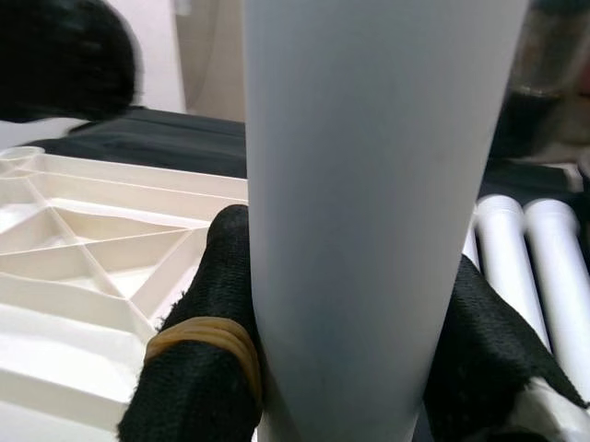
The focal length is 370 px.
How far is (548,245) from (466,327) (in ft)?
1.344

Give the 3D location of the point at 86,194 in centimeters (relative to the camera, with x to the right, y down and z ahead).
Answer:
(-26.3, -2.5, 46.4)

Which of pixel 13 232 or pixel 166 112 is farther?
pixel 166 112

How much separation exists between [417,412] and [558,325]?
30.3 cm

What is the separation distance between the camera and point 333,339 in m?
0.054

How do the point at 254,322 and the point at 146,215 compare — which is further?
the point at 146,215

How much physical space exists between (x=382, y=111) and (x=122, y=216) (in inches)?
15.88

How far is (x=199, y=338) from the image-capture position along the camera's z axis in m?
0.055

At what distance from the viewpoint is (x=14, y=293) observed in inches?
11.64

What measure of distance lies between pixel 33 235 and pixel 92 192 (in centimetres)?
9.5

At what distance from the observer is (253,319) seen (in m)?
0.062

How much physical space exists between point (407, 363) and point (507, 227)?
0.414 meters

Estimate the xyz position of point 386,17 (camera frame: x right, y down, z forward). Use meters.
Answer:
(0.011, -0.024, 0.046)

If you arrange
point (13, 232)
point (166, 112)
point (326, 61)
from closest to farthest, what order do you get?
1. point (326, 61)
2. point (13, 232)
3. point (166, 112)

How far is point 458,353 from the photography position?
2.36 inches

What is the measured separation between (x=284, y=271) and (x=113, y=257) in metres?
0.339

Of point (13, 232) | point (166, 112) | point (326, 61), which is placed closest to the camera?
point (326, 61)

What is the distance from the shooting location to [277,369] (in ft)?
0.198

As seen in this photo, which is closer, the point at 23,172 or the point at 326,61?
the point at 326,61

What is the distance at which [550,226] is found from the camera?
421 millimetres

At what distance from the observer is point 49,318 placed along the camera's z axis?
0.286 m

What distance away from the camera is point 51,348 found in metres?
0.258

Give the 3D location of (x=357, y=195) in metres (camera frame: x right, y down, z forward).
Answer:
(0.008, -0.003, 0.051)
